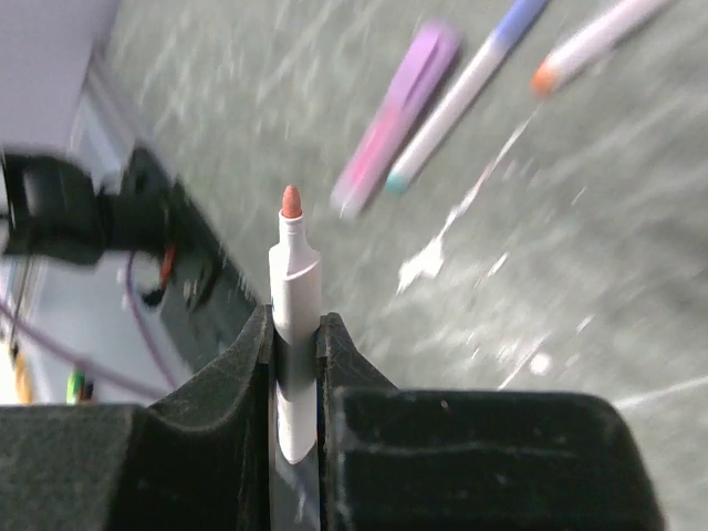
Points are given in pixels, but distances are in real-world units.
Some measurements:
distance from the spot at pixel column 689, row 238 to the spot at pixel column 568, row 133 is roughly 6.8 cm
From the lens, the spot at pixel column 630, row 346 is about 21.3 cm away.
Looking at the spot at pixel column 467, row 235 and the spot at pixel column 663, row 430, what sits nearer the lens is the spot at pixel column 663, row 430.
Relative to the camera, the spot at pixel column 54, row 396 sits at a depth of 71.7 cm.
